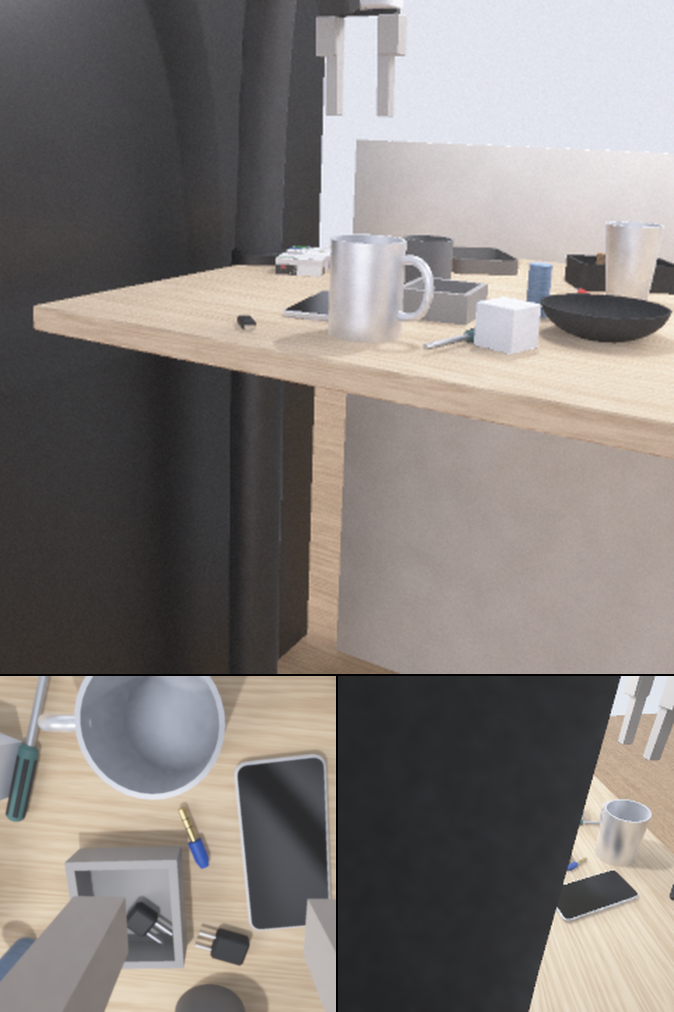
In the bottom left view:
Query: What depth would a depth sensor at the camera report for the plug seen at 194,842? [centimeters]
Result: 33.6
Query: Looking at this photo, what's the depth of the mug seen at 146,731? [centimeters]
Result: 32.1
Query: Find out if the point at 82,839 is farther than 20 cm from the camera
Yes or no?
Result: yes
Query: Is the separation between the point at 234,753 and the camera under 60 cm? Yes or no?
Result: yes
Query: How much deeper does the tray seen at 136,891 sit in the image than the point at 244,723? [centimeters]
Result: 5.2
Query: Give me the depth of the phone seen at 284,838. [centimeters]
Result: 32.7
